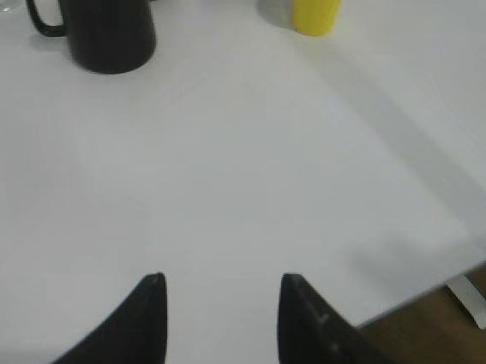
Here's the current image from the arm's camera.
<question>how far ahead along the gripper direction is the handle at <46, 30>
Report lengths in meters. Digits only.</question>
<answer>0.355</answer>
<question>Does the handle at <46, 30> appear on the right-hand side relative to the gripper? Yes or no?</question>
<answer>no</answer>
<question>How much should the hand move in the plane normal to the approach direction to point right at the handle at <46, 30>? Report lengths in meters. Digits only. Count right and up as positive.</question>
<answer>-0.171, 0.073</answer>
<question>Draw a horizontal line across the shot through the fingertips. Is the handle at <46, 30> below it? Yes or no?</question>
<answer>no</answer>
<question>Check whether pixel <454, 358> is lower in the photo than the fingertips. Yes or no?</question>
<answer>yes</answer>
